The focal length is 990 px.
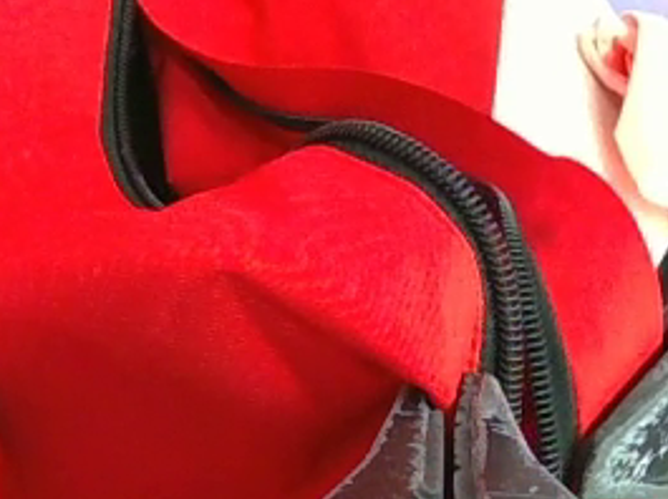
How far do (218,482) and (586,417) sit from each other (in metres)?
0.063

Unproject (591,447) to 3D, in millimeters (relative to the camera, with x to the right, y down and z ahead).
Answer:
(44, 34, 163)

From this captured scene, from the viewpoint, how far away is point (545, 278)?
0.161m

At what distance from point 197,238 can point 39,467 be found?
0.054 meters

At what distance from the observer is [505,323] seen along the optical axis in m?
0.148

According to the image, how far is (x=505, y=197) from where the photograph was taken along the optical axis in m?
0.157

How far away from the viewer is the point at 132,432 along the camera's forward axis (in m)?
0.157

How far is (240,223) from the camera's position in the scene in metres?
0.143

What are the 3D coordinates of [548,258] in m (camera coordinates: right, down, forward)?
(0.036, 0.002, 0.164)

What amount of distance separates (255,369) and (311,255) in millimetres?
19

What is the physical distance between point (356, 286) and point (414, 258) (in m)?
0.010

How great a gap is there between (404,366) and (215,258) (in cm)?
3.1

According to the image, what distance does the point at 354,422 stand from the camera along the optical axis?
0.143 metres

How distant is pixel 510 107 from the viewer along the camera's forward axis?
20.48 inches

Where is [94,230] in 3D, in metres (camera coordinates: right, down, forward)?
(-0.035, -0.003, 0.152)

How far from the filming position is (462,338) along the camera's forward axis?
0.458ft

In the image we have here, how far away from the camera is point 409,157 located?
0.517ft
